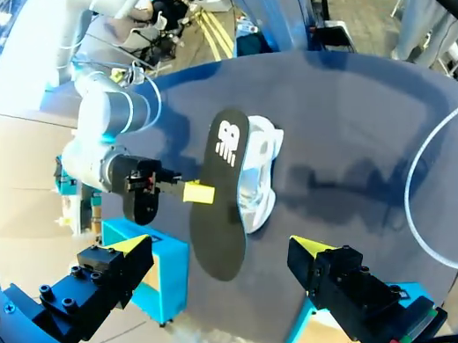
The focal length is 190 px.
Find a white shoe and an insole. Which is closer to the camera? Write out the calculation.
White shoe: at (255, 200), depth ≈ 40.0 cm
Insole: at (218, 239), depth ≈ 25.4 cm
Comparison: 25.4 < 40.0
Closer to the camera: insole
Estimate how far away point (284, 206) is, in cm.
45.1
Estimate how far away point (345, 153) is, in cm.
38.4
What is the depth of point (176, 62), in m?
1.79
